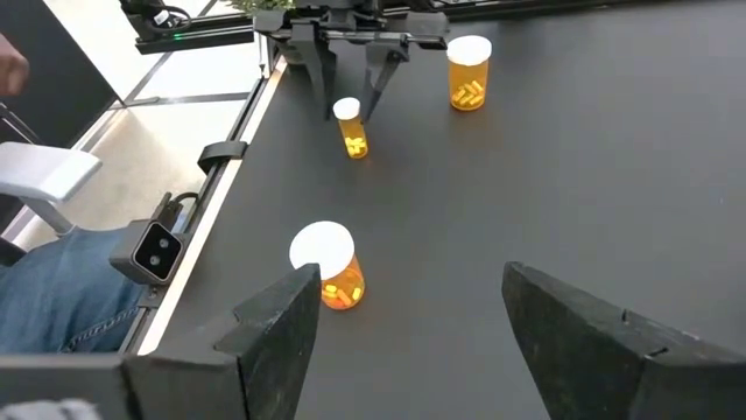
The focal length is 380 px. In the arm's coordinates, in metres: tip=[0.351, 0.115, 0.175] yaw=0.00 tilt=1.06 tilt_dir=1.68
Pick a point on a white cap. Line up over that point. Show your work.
White cap: at (322, 245)
Spot straight below the gripper: (443, 414)
Gap right in the image ≈ -0.071 m
Gap up in the image ≈ 0.096 m
Image right, in the arm's axes = (cos(yaw), sin(yaw)) = (cos(0.00), sin(0.00)) = (1.000, 0.000)
Image up, in the arm's axes = (-sin(yaw), cos(yaw)) = (0.000, 1.000)
Move = gap right × image right + gap up × image up = -0.071 × (1.000, 0.000) + 0.096 × (0.000, 1.000) = (-0.071, 0.096) m
Goal = tip + move = (0.351, 0.115) + (-0.071, 0.096) = (0.280, 0.211) m
Length of the move = √((-0.071)² + 0.096²) = 0.119 m
Lined up before moving (within 0.02 m)? 0.119 ≥ 0.02, so no
